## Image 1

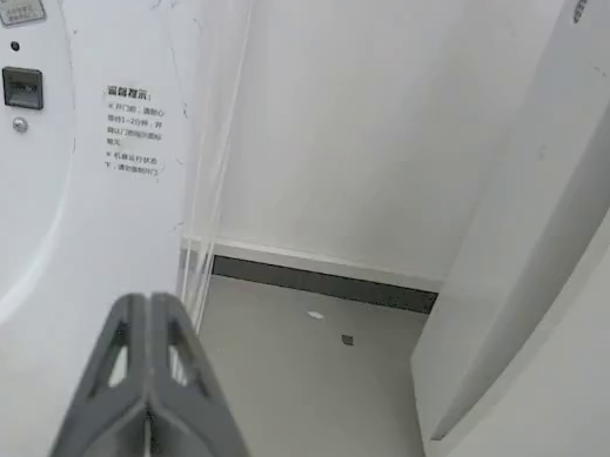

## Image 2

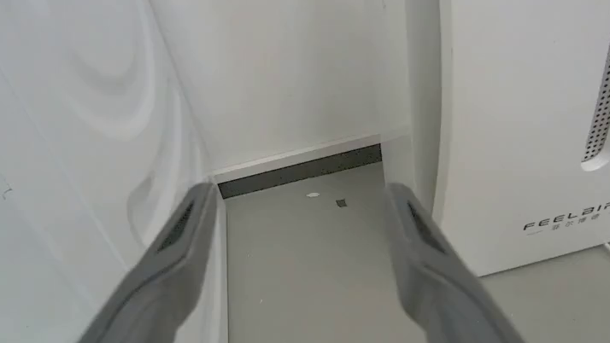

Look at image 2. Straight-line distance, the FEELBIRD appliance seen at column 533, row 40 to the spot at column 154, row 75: 0.433 metres.
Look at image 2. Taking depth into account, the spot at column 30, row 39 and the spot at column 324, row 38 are 0.521 metres apart.
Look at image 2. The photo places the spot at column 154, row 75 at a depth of 0.543 metres.
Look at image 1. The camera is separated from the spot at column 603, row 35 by 0.529 metres.
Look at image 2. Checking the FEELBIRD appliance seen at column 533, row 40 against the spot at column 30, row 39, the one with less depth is the spot at column 30, row 39.
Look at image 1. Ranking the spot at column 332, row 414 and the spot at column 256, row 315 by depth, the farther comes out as the spot at column 256, row 315.
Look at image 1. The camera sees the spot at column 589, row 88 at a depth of 0.536 metres.
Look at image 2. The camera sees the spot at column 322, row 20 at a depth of 0.702 metres.
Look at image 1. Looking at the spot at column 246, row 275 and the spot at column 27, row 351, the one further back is the spot at column 246, row 275.
